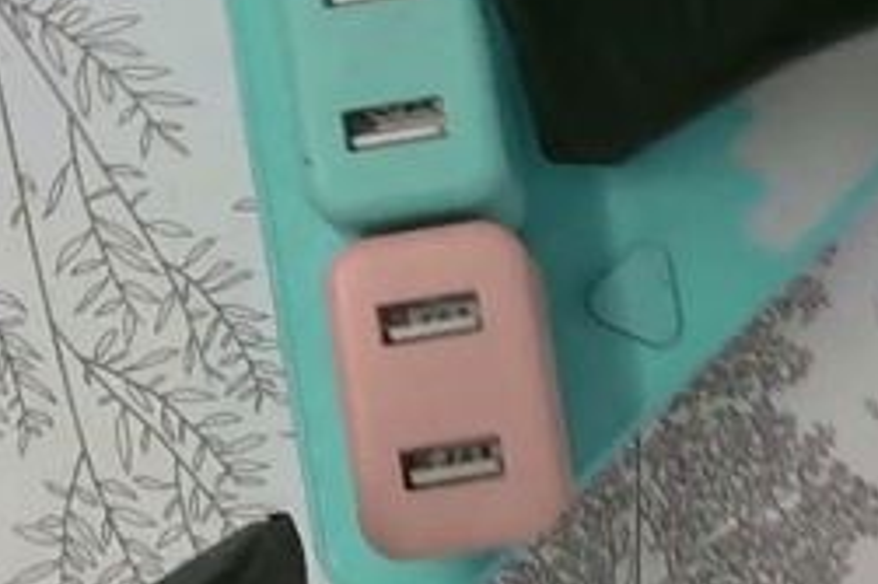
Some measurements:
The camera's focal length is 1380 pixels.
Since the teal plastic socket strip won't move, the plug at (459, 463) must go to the right in the image to meet it.
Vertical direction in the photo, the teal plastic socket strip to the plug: down.
